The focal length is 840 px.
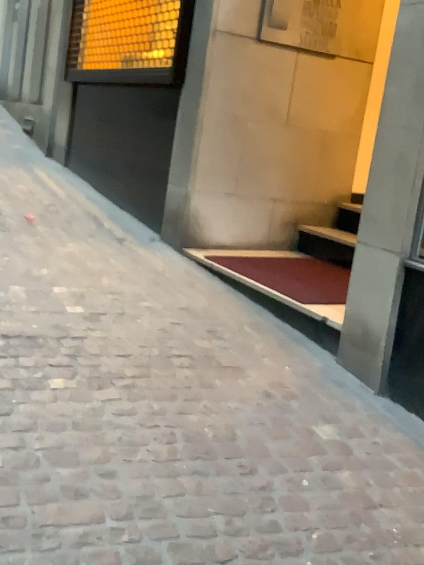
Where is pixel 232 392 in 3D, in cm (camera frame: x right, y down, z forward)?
(8, 42, 324)

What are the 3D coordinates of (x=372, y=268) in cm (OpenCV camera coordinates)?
(67, -6, 348)

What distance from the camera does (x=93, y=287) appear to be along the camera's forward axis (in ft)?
14.0

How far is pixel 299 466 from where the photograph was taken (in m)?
2.73

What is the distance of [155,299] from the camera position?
4.25 metres

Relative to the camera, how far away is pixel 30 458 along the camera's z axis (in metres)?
2.51

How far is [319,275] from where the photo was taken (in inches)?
191

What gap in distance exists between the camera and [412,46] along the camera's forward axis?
3339 millimetres

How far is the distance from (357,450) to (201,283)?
195cm

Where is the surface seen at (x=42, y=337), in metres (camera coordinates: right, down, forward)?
(-0.70, 0.23, 3.47)

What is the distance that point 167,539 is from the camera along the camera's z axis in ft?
7.22

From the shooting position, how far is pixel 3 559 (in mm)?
2024

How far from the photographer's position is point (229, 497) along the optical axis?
8.08 feet
